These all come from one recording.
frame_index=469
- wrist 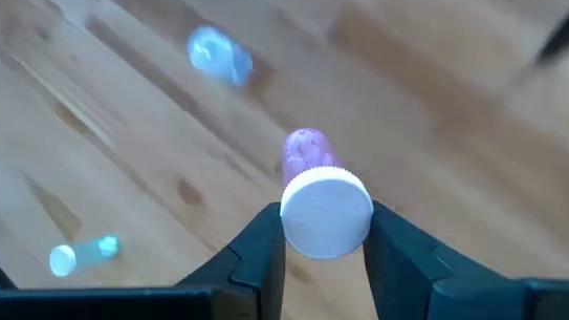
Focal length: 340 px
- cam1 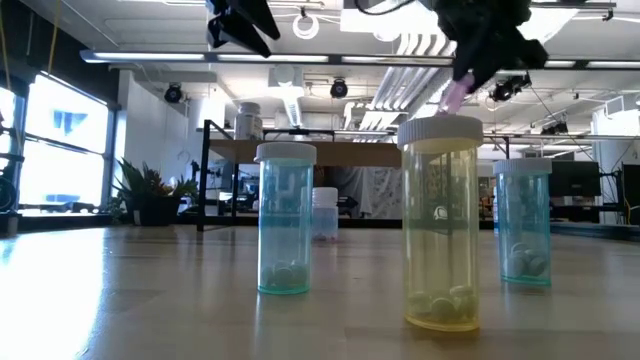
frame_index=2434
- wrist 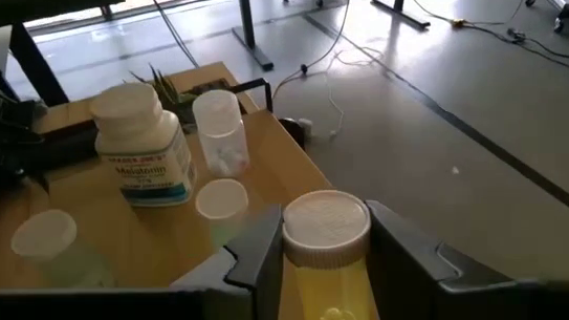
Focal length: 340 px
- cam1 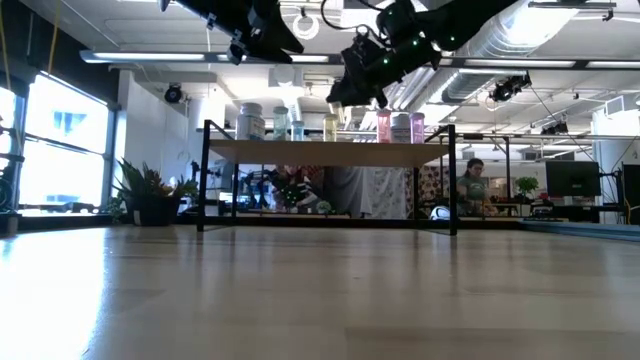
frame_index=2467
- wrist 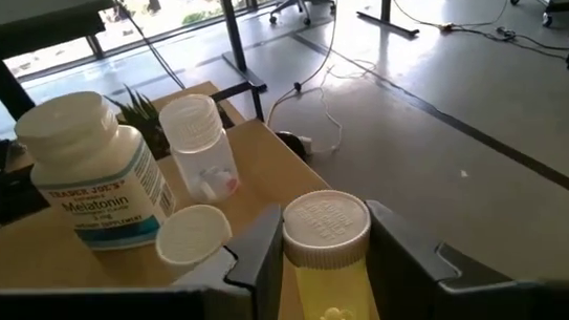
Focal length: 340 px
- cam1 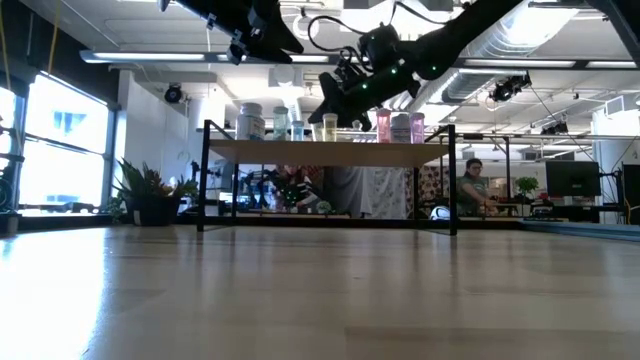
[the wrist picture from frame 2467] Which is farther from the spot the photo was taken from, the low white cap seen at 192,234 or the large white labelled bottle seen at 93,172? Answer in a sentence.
The large white labelled bottle sits farther back.
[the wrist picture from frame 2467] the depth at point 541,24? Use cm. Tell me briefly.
Somewhere near 247.9 cm.
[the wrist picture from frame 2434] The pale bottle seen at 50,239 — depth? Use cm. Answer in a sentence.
I'd estimate 17.0 cm.
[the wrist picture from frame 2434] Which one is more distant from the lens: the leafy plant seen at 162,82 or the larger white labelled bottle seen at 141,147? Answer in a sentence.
The leafy plant is further away.
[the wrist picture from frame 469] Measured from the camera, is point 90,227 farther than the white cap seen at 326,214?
Yep
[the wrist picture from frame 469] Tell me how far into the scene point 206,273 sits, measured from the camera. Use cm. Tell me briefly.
6.3 cm or so.
